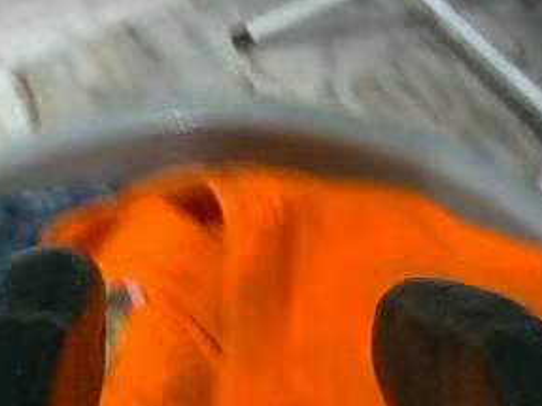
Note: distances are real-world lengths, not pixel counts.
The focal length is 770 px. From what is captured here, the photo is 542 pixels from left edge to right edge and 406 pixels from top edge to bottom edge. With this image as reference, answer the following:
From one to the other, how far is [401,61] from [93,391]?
105.2 centimetres

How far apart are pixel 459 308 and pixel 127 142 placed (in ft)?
0.701

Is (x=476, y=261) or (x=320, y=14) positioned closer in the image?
(x=476, y=261)

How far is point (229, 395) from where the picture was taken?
18.7cm

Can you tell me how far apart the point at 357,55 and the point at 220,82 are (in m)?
0.198

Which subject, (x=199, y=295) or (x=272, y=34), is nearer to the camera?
(x=199, y=295)

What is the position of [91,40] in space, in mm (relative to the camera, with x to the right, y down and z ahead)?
(-268, -241, 1138)

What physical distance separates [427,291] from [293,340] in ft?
0.348

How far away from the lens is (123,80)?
1.089 m

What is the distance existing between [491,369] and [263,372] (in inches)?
4.88

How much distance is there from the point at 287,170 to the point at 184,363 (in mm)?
105

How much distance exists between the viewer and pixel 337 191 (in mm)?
237

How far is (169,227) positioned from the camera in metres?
0.238

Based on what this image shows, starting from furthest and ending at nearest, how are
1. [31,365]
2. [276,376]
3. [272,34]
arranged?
[272,34] > [276,376] > [31,365]

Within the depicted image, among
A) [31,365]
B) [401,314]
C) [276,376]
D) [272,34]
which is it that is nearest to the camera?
[31,365]

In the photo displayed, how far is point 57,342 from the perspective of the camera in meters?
0.070

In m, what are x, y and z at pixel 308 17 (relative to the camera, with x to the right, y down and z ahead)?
(0.052, -0.268, 1.145)

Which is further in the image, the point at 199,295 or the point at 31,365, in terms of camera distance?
the point at 199,295

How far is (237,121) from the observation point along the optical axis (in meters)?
0.281

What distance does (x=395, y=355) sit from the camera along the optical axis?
10.1 cm

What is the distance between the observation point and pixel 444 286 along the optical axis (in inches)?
3.91

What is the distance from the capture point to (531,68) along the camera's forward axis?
1.087 metres

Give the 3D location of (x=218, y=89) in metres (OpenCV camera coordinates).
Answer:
(-0.075, -0.156, 1.077)
